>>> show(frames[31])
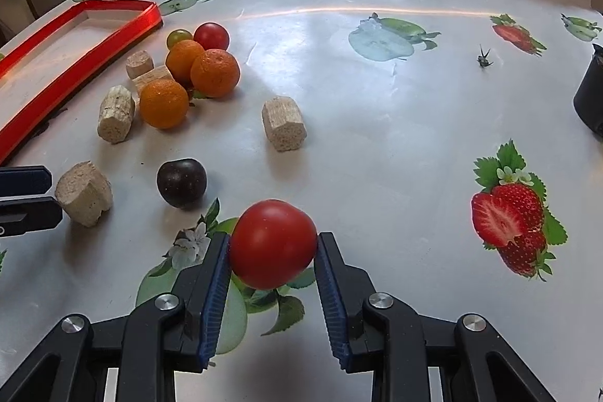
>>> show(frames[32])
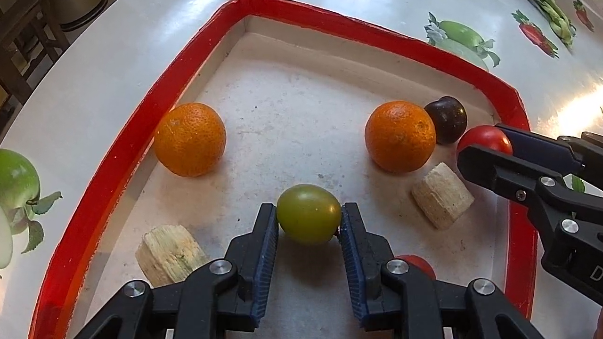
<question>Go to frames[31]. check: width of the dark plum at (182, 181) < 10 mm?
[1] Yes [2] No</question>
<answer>2</answer>
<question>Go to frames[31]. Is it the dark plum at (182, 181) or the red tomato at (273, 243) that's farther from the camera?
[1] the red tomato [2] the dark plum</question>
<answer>2</answer>
